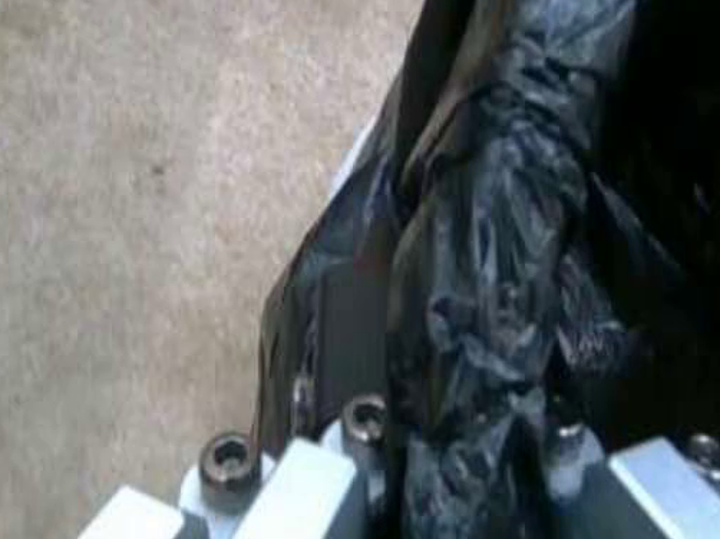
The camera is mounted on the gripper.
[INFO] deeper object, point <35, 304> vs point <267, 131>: Point <267, 131>.
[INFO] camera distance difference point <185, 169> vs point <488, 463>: 18.9 inches.
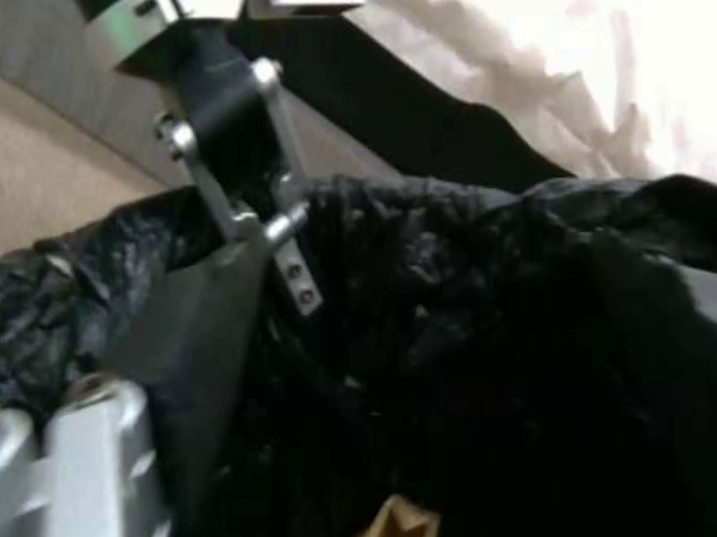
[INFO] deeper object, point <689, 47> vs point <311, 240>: Point <689, 47>.
